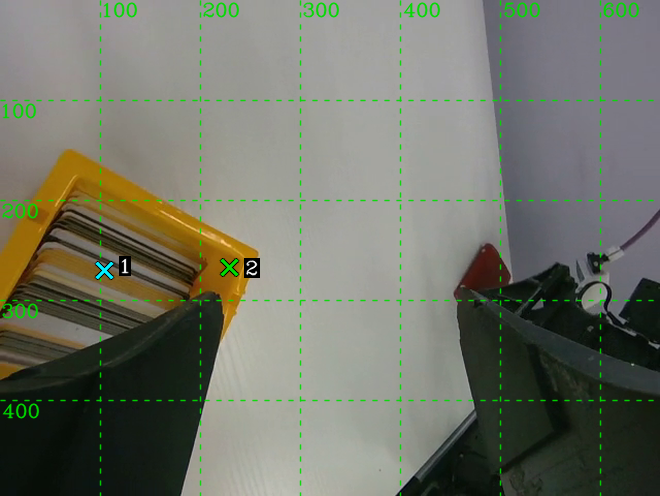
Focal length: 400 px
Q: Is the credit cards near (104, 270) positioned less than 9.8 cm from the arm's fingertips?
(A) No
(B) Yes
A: (A)
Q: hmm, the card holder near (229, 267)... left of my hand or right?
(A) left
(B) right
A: (A)
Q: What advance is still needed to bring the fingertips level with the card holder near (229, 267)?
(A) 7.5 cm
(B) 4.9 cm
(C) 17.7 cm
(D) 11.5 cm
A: (A)
